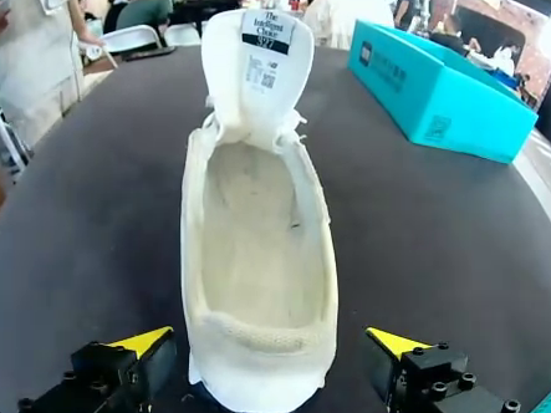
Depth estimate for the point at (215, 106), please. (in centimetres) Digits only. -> 16.7
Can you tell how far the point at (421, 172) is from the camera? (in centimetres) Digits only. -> 32.1
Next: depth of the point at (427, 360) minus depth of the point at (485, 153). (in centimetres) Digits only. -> -31.6
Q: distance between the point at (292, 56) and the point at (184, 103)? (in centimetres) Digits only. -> 31.4
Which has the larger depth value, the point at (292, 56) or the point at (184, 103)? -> point at (184, 103)
